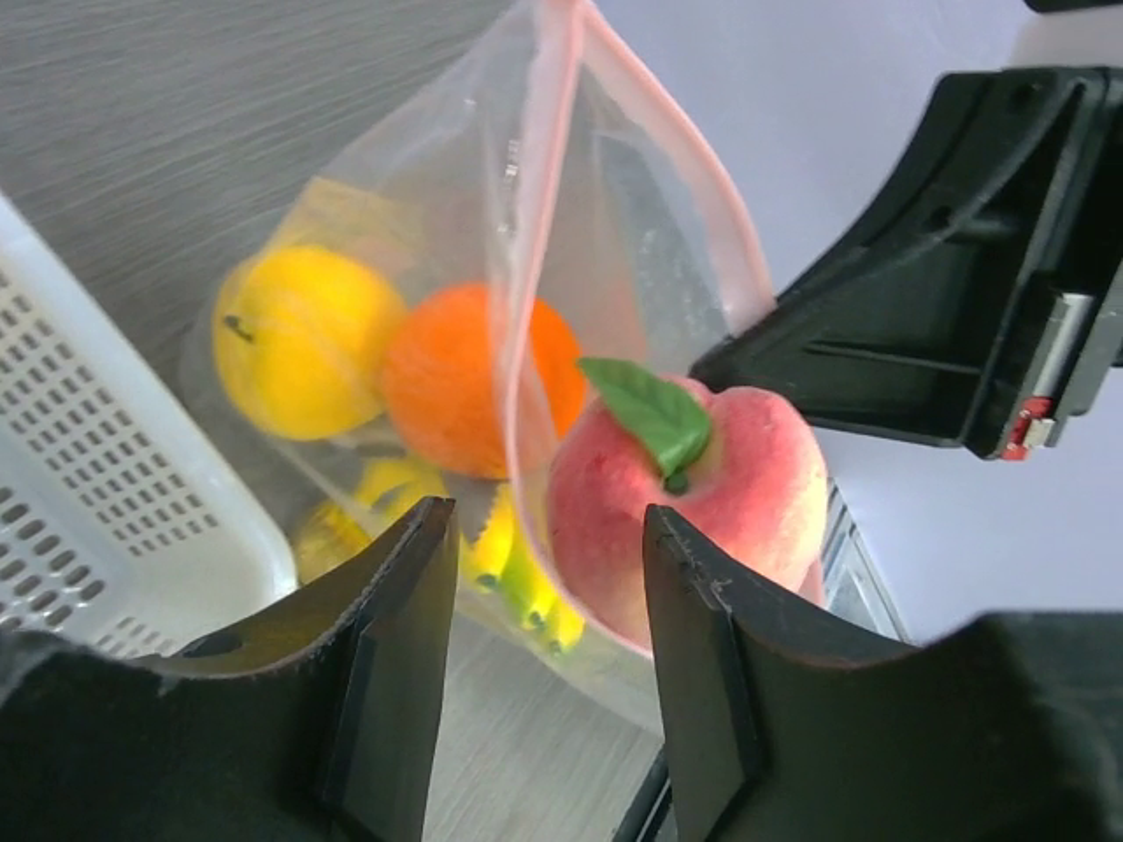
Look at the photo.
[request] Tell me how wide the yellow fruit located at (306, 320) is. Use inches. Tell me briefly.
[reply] The yellow fruit located at (306, 320) is roughly 2.7 inches across.
